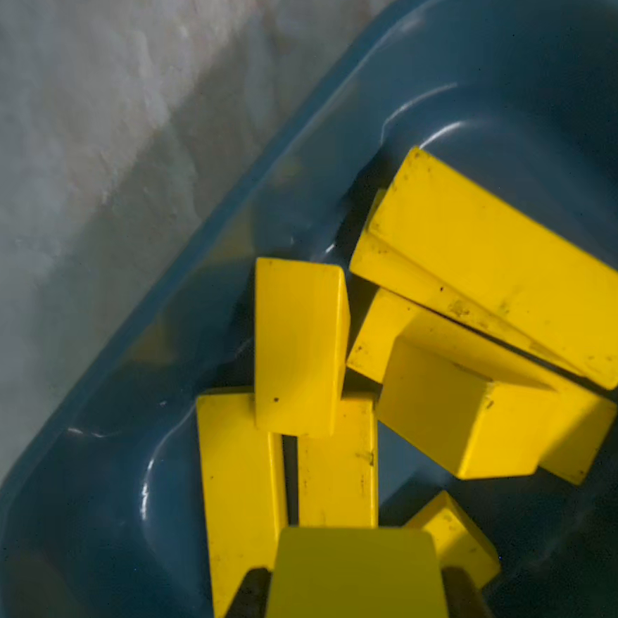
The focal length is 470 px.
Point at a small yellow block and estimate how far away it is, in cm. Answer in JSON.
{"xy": [238, 450], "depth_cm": 18.0}
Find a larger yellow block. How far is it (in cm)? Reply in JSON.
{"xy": [581, 420], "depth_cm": 16.4}
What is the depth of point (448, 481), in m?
0.185
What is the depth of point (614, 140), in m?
0.149
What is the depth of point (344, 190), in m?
0.170
